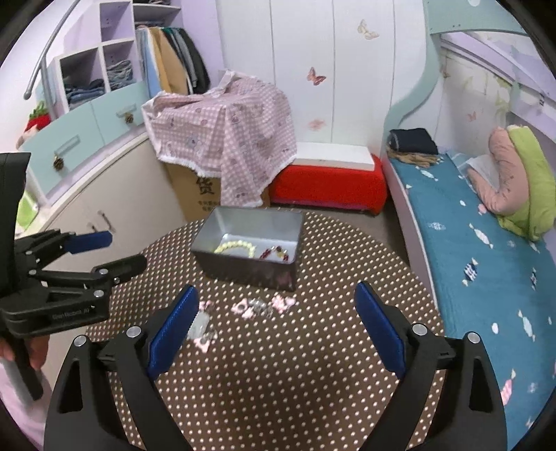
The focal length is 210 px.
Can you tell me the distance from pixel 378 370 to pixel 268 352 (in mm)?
140

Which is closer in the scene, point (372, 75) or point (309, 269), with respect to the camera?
point (309, 269)

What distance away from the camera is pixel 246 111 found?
86.1 centimetres

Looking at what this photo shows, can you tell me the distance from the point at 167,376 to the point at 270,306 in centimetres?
17.5

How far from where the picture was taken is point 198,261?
11.51 inches

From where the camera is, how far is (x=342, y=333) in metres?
0.241

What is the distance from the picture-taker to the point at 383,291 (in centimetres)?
27.4

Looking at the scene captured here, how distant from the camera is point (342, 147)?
1404mm

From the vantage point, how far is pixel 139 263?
0.502 feet

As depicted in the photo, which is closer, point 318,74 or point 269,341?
point 269,341

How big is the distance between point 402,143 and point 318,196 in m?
0.672

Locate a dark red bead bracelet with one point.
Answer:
(274,253)

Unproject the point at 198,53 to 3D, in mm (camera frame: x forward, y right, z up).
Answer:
(998, -505, 1184)

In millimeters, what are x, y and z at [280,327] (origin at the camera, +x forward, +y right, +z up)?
(257, 9, -124)

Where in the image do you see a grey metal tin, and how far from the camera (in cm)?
(243,272), 28.3 cm

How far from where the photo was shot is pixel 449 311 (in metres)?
0.471

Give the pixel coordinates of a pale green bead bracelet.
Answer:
(236, 245)

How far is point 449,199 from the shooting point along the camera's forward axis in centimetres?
85.6

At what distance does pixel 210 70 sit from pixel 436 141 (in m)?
1.734

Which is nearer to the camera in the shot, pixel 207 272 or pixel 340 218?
pixel 207 272
